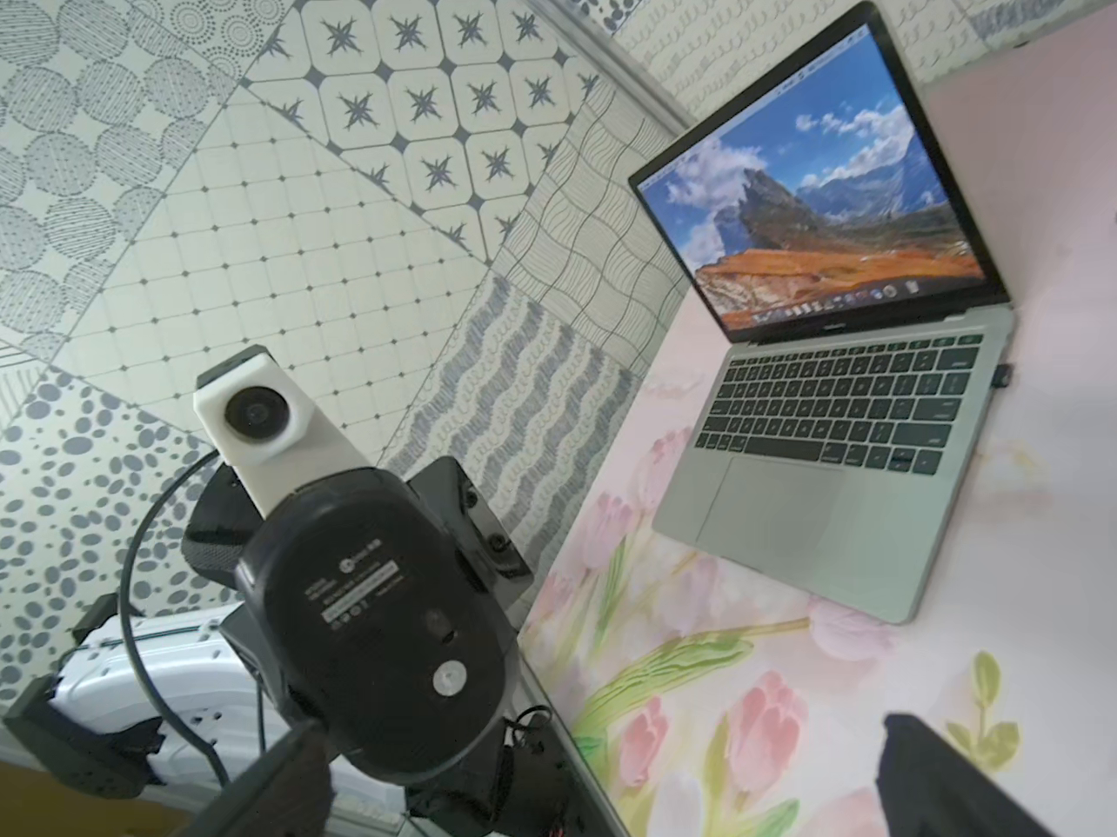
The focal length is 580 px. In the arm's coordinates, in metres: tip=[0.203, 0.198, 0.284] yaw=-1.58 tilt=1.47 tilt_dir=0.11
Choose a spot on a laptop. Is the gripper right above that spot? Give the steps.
Laptop: pixel (801, 201)
Going straight down, the gripper lands: below the image
Offset right in the image: about 0.069 m
Offset up in the image: about 0.415 m
Image right, in the arm's axes = (cos(yaw), sin(yaw)) = (cos(-1.58), sin(-1.58)) = (-0.009, -1.000)
Image up, in the arm's axes = (-sin(yaw), cos(yaw)) = (1.000, -0.009)
Move = offset right * image right + offset up * image up = 0.069 * (-0.009, -1.000) + 0.415 * (1.000, -0.009) = (0.414, -0.073) m
Target = tip + move = (0.203, 0.198) + (0.414, -0.073) = (0.617, 0.125) m
Distance to move = sqrt(0.414^2 + (-0.073)^2) = 0.420 m
Lined up (within 0.02 m)? 0.420 >= 0.02, so no
